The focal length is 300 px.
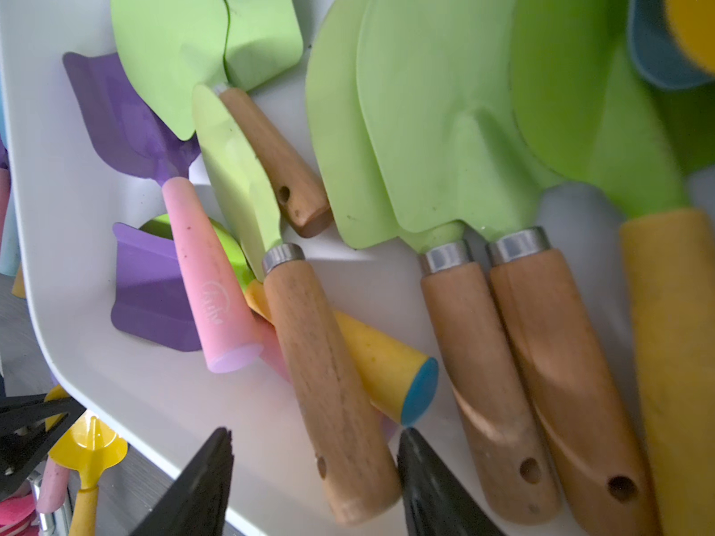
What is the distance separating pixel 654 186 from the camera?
93 mm

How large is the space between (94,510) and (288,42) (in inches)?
15.34

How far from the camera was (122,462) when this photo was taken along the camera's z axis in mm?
279

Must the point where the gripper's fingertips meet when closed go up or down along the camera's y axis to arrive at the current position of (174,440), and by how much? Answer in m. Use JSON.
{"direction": "down", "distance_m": 0.020}

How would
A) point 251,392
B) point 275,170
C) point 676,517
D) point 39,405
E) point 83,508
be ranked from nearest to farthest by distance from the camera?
point 676,517, point 275,170, point 251,392, point 39,405, point 83,508

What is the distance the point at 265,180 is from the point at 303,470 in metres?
0.109

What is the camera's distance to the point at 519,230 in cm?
10.4

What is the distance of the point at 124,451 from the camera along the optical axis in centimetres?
26.0

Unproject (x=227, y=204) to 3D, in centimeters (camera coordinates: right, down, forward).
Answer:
(-6.2, -2.8, 13.5)

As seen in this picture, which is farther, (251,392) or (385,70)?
(251,392)

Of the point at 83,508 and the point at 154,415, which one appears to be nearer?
the point at 154,415

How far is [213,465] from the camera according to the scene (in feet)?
0.223

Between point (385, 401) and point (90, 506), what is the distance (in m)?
0.332

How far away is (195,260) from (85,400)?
3.81 inches

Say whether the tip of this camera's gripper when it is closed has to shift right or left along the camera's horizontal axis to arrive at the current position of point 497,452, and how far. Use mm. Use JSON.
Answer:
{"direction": "right", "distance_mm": 55}

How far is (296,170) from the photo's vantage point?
0.125m

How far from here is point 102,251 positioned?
0.182 m

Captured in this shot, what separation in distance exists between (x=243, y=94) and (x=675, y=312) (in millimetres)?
165

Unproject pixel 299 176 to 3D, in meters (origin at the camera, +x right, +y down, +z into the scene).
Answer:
(-0.025, -0.036, 0.124)

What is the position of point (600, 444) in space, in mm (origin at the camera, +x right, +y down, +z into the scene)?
(67, 46, 92)

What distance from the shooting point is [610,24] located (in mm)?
93

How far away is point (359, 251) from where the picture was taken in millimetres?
144

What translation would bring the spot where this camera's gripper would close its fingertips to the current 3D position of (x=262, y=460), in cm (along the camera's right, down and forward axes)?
(-2.8, 2.3, 2.5)

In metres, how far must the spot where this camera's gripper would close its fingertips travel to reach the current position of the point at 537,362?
0.070

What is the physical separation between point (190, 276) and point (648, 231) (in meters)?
0.159

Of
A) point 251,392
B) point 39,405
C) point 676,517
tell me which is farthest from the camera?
point 39,405
